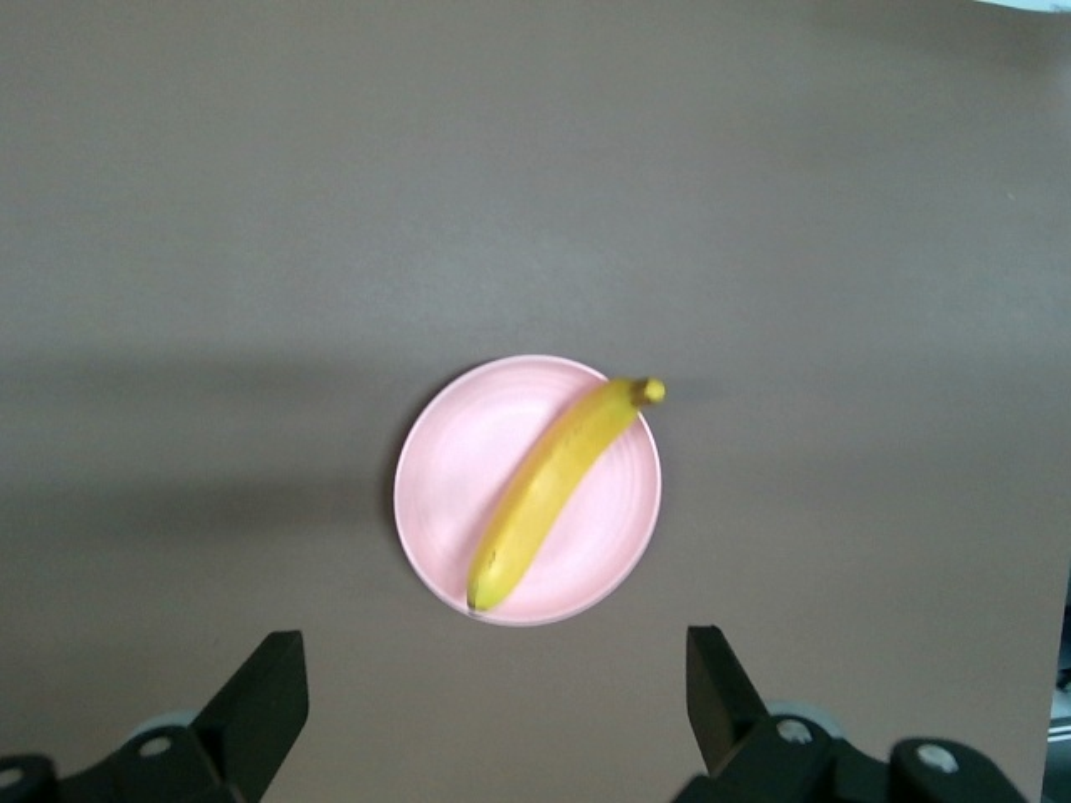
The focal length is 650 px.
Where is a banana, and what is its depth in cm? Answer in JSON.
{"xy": [566, 450], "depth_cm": 44.9}
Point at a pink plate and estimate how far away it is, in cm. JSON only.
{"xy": [477, 427], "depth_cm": 47.3}
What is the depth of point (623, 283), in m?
0.494
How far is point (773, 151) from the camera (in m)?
0.510
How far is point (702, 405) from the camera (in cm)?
52.1
